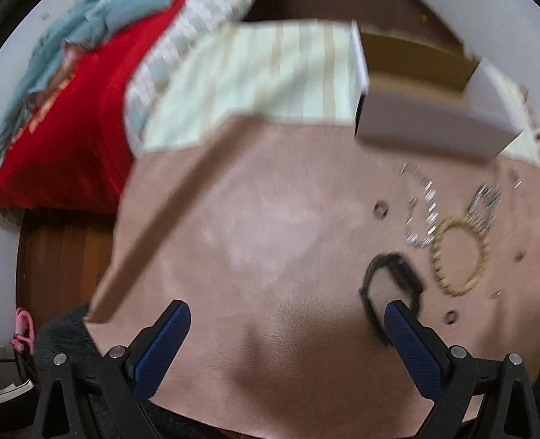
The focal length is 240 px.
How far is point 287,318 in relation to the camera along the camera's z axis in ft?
0.596

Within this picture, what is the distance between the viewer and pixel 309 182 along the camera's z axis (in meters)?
0.211

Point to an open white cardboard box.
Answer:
(430, 98)

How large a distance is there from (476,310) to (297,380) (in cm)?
18.3

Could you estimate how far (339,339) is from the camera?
0.169 meters

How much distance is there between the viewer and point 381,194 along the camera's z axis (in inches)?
7.72

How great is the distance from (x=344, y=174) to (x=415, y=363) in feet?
0.563

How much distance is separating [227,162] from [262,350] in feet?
0.573

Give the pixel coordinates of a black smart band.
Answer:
[395,274]

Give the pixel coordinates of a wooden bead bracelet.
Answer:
(459, 256)

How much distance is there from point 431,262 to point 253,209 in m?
0.168

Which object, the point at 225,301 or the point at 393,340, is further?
the point at 225,301

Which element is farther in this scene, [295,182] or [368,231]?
[295,182]

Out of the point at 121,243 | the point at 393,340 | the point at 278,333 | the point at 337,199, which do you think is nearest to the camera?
the point at 393,340

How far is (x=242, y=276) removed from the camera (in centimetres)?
19.8

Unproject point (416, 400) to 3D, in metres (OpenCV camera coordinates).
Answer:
(0.131, 0.165, 0.137)

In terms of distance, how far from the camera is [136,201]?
9.40 inches

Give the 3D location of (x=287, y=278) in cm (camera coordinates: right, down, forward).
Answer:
(1.4, 4.9, 19.1)

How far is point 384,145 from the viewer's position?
0.208 meters

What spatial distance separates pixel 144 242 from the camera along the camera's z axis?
0.205 m
